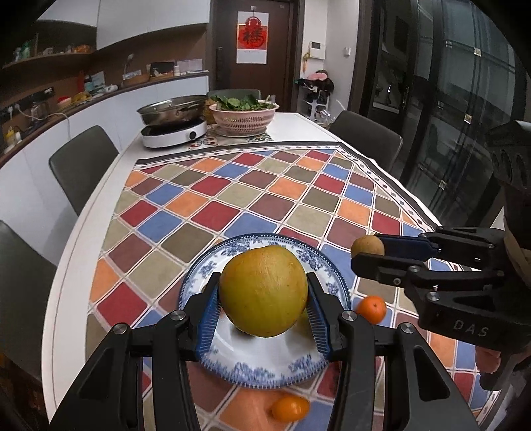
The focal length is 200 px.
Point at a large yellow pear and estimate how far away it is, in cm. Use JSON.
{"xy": [264, 290], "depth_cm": 8.2}
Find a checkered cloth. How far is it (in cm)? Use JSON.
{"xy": [232, 199], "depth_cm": 40.4}
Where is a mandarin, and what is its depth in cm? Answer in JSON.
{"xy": [372, 309], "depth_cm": 20.8}
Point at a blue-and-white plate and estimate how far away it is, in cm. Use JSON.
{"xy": [265, 365], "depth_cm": 18.3}
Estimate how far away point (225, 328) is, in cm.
21.7
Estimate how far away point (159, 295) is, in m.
0.243
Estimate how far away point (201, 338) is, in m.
0.068
